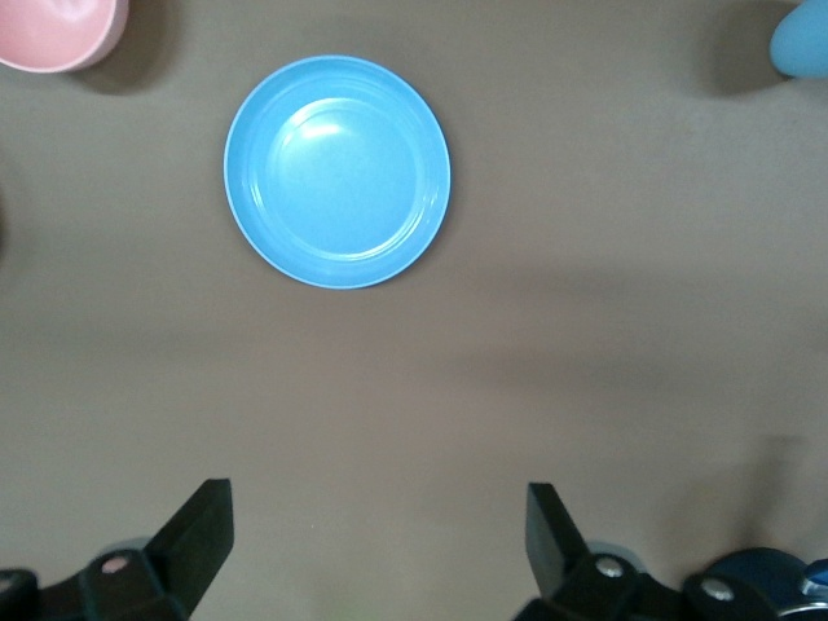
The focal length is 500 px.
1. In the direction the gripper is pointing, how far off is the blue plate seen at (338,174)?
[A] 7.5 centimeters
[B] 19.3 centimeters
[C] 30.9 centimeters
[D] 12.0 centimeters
C
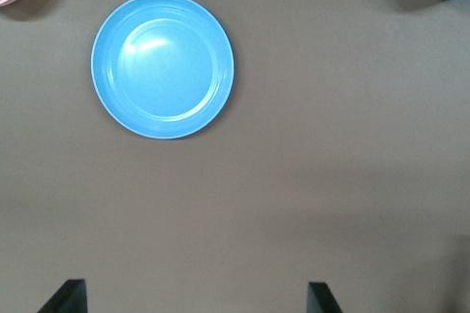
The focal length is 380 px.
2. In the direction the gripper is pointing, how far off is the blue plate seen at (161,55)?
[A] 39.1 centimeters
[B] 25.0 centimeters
A
